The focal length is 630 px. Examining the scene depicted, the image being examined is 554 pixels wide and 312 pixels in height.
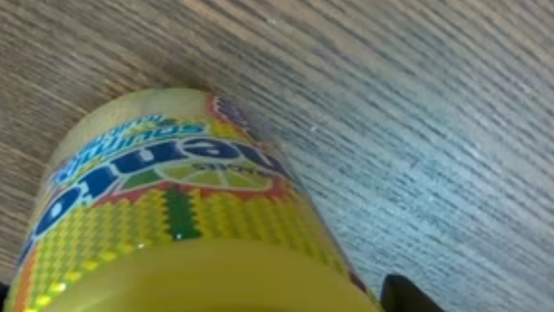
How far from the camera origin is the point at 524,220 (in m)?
0.190

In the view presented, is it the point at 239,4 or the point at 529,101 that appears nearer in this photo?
the point at 239,4

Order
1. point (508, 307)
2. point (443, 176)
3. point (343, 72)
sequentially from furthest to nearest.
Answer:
point (508, 307), point (443, 176), point (343, 72)

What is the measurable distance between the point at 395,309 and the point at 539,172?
4.40 inches

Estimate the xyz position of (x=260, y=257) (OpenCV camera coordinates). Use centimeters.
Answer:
(-0.2, 1.1, 7.1)

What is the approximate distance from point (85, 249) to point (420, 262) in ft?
0.411

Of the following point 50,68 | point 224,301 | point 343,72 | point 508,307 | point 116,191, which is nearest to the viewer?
point 224,301

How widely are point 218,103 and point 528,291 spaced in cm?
11.8

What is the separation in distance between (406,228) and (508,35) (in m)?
0.057

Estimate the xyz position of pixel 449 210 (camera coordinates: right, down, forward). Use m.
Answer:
(0.046, 0.014, 0.179)

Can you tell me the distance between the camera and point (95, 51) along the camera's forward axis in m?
0.131

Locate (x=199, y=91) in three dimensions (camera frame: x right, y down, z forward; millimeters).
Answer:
(-18, -15, 141)

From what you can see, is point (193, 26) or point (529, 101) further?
point (529, 101)

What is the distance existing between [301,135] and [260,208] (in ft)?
0.241

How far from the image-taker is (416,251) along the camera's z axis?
0.180m

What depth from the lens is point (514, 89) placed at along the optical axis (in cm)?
17.2

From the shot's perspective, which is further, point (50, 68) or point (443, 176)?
point (443, 176)

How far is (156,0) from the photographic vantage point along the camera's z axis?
5.21 inches

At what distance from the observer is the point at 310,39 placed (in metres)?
0.148

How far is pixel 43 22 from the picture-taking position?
0.412 ft

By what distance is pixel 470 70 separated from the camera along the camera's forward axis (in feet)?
0.544

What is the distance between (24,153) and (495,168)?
124mm

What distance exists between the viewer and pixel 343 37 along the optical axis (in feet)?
0.493
